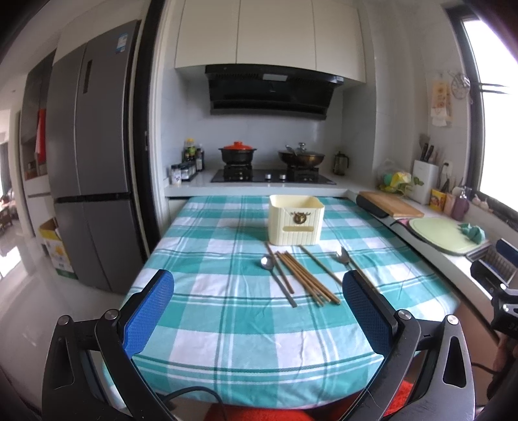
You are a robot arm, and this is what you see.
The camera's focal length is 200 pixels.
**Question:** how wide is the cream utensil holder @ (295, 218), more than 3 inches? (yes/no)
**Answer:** yes

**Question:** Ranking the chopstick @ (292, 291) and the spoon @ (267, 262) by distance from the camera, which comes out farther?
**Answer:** The spoon is further.

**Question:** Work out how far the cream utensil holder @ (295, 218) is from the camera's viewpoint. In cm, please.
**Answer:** 57.3 centimetres from the camera.

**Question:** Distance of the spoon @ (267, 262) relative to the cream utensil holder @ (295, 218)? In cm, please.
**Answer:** Around 15.7 centimetres.

